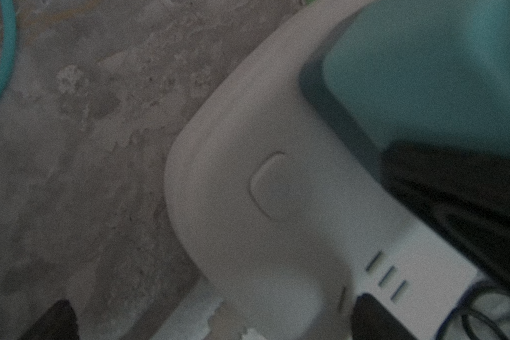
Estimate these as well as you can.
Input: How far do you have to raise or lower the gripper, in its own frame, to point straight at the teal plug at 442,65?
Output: up: 0.072 metres
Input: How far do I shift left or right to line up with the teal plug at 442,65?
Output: right: 0.036 metres
